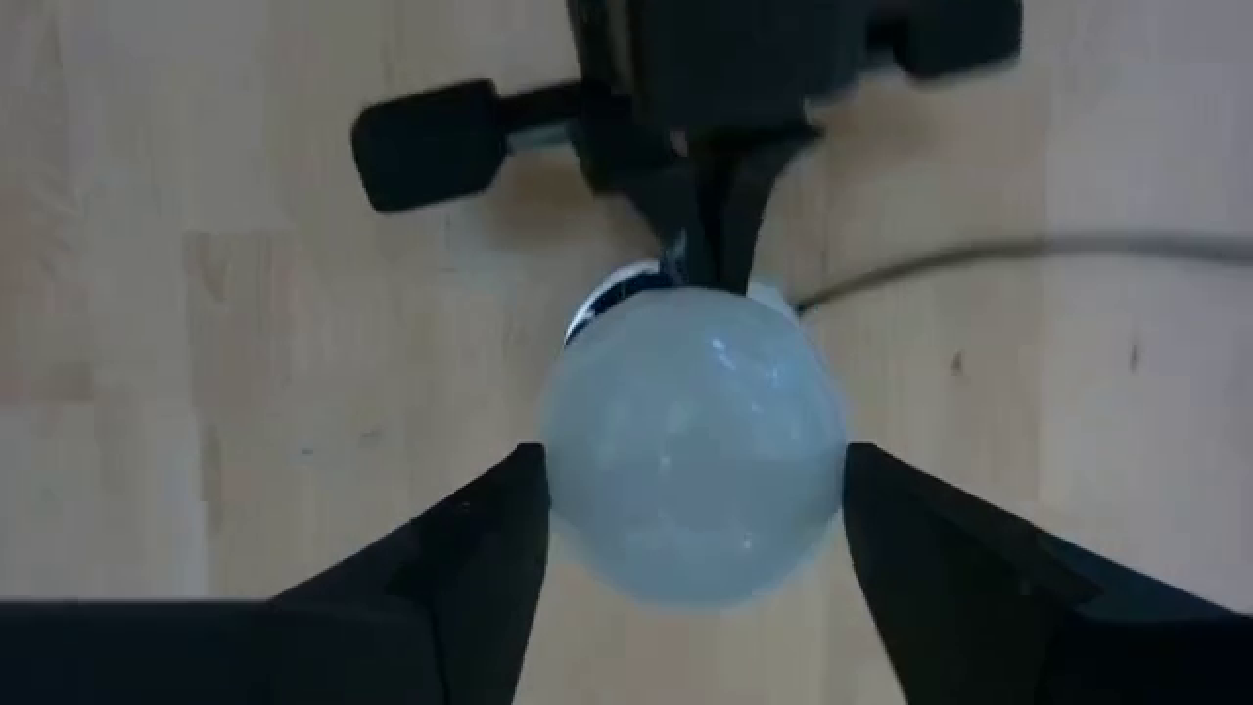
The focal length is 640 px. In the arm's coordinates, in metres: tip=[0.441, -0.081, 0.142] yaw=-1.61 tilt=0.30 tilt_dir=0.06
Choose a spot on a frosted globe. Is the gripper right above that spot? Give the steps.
Frosted globe: pixel (686, 467)
Going straight down, the gripper lands at: (692, 465)
Error right in the image ≈ -0.002 m
Error up in the image ≈ 0.002 m
Image right, in the arm's axes = (cos(yaw), sin(yaw)) = (cos(-1.61), sin(-1.61)) = (-0.039, -0.999)
Image up, in the arm's axes = (-sin(yaw), cos(yaw)) = (0.999, -0.039)
Move = error right × image right + error up × image up = -0.002 × (-0.039, -0.999) + 0.002 × (0.999, -0.039) = (0.002, 0.002) m
New position = tip + move = (0.441, -0.081) + (0.002, 0.002) = (0.443, -0.079) m
Length of the move = √(0.002² + 0.002²) = 0.003 m
Lined up (within 0.02 m)? 0.003 < 0.02, so yes
